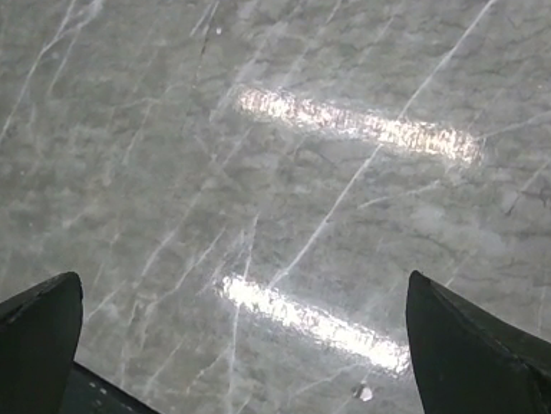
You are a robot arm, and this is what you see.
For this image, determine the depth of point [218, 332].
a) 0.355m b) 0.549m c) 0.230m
a
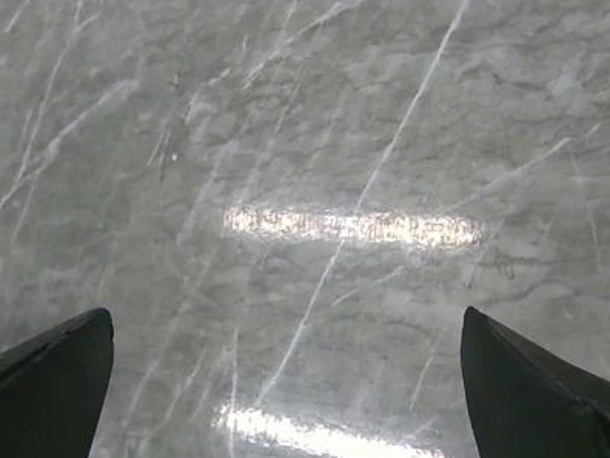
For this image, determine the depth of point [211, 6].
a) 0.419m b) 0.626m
a
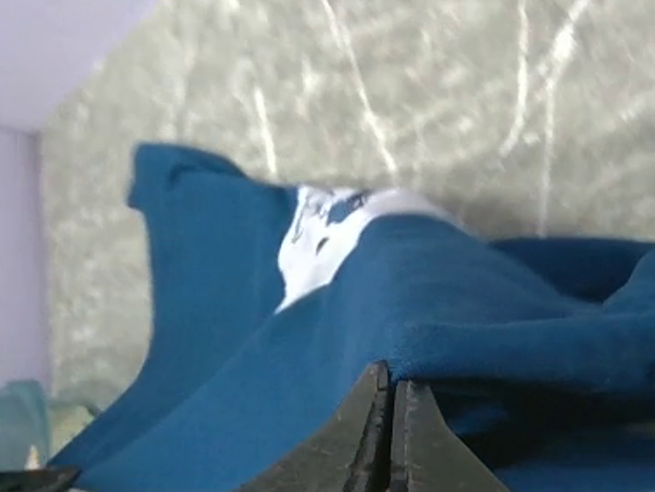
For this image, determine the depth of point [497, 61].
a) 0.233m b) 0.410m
b
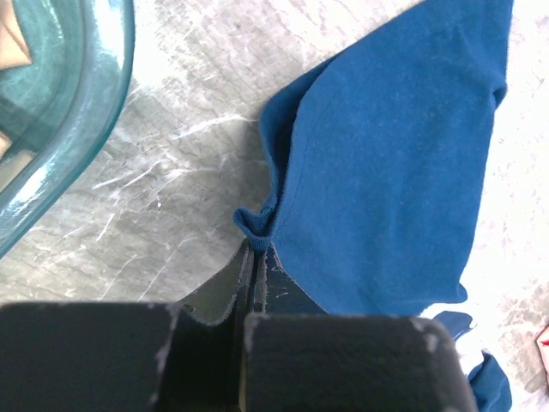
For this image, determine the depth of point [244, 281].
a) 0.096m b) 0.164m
a
